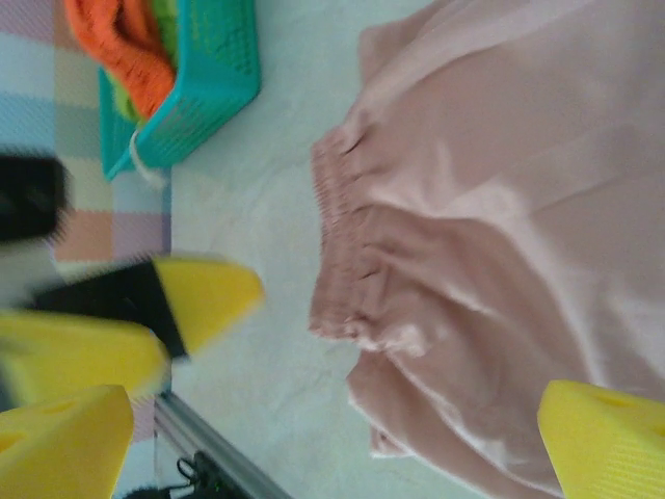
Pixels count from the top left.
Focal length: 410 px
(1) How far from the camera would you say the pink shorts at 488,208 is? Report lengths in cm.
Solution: 19.9 cm
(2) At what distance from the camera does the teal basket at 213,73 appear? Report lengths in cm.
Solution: 40.8 cm
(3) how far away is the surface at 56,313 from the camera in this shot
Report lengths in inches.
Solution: 7.1 in
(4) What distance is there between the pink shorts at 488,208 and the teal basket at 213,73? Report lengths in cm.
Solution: 32.5 cm
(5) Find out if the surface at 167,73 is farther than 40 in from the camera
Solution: no
